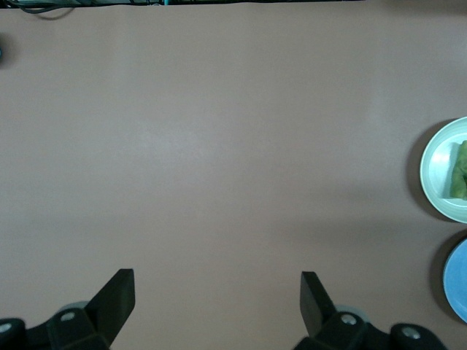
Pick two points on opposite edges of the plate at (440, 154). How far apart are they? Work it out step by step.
Real size ~ 16.2 cm
Opposite edges: (443, 127), (443, 214)
Size in pixels = 214 - 127 = 87 px
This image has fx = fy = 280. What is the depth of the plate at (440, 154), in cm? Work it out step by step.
Distance = focal length * real size / size in pixels = 280 * 16.2 / 87 = 52.1 cm
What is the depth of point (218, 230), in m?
0.58
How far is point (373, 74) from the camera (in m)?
0.54
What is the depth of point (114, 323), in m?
0.13
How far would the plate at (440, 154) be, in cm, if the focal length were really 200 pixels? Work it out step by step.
Distance = focal length * real size / size in pixels = 200 * 16.2 / 87 = 37.2 cm
